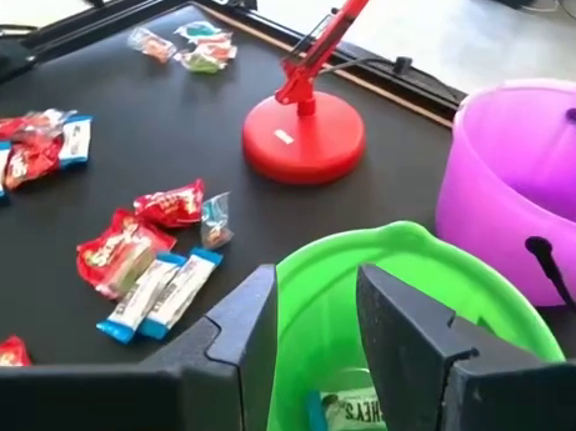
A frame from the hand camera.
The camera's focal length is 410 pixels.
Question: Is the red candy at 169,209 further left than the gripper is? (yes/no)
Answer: yes

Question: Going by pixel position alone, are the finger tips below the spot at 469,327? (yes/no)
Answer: no

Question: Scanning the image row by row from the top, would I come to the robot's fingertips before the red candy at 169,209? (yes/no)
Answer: no

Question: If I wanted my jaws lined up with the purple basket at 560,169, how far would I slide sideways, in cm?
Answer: 25.8 cm to the right

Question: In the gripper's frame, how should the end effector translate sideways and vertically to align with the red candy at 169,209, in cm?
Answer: 13.0 cm to the left / 8.8 cm down

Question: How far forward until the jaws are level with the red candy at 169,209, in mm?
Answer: around 296 mm

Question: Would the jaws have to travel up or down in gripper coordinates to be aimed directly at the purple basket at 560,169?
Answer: down

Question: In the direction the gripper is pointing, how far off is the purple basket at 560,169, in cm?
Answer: around 28.7 cm

